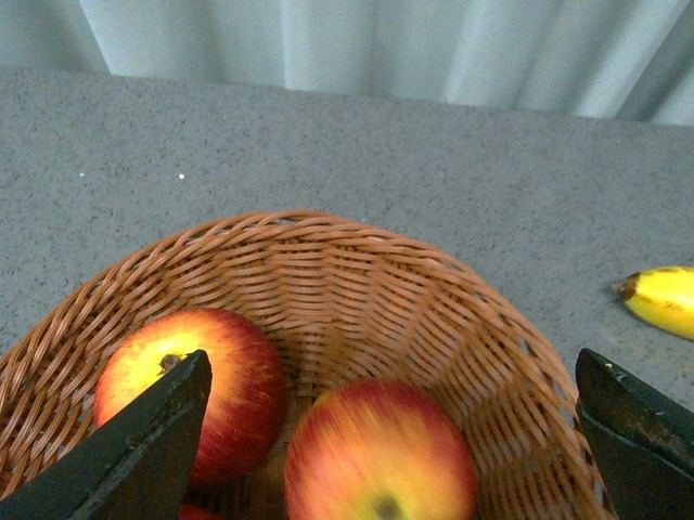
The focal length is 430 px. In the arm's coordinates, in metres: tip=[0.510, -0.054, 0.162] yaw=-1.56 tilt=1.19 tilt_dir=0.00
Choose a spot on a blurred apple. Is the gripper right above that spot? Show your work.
Blurred apple: at (378, 454)
Going straight down, the gripper lands at: (364, 427)
Error right in the picture: about 0.005 m
Error up in the picture: about -0.009 m
Picture right, in the arm's axes = (cos(yaw), sin(yaw)) = (cos(-1.56), sin(-1.56)) = (0.011, -1.000)
Picture up, in the arm's axes = (-sin(yaw), cos(yaw)) = (1.000, 0.011)
Move = error right * picture right + error up * picture up = 0.005 * (0.011, -1.000) + (-0.009) * (1.000, 0.011) = (-0.009, -0.005) m
Target = tip + move = (0.510, -0.054) + (-0.009, -0.005) = (0.501, -0.059) m
Distance to move = sqrt((-0.009)^2 + (-0.005)^2) = 0.010 m
Lined up (within 0.02 m)? 0.010 < 0.02, so yes
